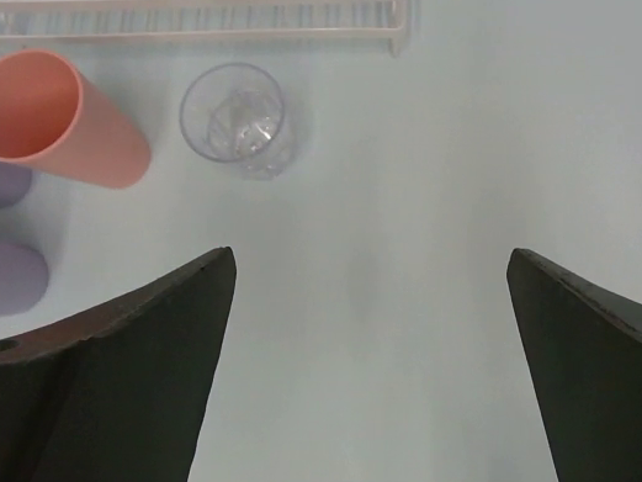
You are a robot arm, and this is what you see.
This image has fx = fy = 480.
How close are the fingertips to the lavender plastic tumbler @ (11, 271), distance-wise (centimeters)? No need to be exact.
38
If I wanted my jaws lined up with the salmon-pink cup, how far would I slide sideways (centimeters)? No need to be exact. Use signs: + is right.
-27
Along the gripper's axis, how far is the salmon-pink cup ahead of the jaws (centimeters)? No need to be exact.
22
